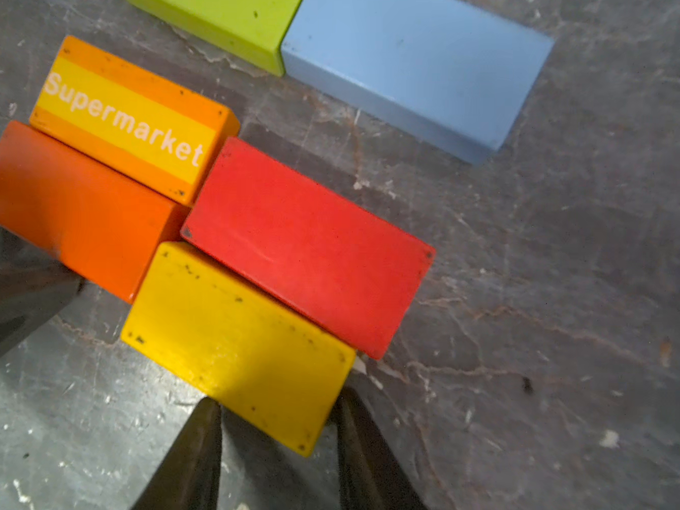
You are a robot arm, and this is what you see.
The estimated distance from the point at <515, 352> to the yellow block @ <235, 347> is 7cm.
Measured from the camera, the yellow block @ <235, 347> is 9cm away.
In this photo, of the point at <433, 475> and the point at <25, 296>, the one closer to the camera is the point at <25, 296>.
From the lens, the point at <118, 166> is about 9cm away.
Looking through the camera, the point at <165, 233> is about 9cm away.
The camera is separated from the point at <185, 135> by 9cm.
